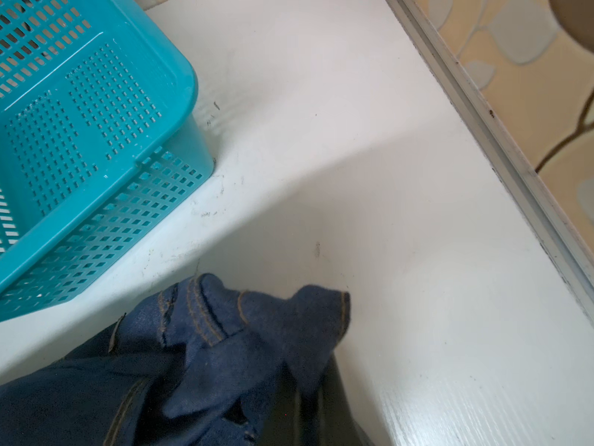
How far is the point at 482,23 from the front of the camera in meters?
0.251

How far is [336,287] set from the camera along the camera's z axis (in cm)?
21.1

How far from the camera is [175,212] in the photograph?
0.256m

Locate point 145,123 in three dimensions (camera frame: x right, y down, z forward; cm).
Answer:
(-17.3, -10.7, 29.0)

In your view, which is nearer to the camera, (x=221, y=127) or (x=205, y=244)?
(x=205, y=244)

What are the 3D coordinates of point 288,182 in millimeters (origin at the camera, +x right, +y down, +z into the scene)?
(-7, -37, 242)

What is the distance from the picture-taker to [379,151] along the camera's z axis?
0.234 metres

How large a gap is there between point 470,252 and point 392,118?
0.135 meters

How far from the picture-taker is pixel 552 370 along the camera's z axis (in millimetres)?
172

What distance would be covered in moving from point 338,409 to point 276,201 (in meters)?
0.188

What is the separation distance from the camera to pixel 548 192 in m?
0.243

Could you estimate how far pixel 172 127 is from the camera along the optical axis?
153mm

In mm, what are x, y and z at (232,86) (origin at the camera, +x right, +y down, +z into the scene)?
(-73, -146, 284)

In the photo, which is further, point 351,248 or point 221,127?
point 221,127

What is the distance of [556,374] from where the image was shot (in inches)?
6.74

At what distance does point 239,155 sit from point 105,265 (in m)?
0.158

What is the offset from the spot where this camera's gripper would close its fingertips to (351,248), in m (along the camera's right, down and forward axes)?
(0.045, -0.028, 0.121)

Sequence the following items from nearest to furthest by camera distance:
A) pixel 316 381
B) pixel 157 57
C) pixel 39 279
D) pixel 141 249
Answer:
1. pixel 316 381
2. pixel 157 57
3. pixel 39 279
4. pixel 141 249

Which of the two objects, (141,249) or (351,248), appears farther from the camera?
(141,249)

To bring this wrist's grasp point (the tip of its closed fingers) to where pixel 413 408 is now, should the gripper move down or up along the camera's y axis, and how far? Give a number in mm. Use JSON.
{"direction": "down", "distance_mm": 78}

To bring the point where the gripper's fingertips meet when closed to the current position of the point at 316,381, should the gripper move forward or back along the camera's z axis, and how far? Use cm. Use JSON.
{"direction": "back", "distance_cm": 2.2}

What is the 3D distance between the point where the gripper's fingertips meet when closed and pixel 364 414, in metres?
0.133

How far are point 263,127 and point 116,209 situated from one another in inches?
5.87

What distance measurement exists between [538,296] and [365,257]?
5.15 inches

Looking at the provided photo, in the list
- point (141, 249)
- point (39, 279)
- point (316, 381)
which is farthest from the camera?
point (141, 249)

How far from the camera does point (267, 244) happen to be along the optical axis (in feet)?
0.755

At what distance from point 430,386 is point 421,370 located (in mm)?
11
